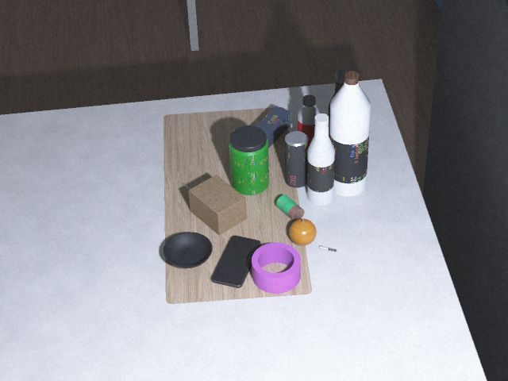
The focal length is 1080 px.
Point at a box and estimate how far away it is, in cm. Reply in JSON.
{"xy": [217, 204], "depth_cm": 238.6}
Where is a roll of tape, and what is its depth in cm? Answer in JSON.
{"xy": [276, 279], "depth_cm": 224.6}
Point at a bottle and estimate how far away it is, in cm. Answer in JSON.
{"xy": [321, 163], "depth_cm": 238.7}
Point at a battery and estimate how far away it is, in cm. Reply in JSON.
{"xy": [290, 207], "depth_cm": 242.3}
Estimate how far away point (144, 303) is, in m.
2.264
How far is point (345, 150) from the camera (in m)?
2.399
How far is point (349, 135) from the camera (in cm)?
236.9
